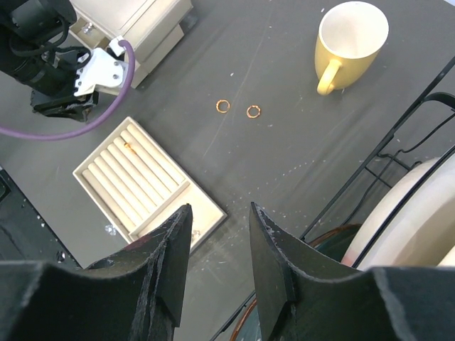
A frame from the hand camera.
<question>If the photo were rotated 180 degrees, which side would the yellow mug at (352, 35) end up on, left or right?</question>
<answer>left</answer>
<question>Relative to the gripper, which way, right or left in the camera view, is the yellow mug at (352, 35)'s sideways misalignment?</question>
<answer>right</answer>
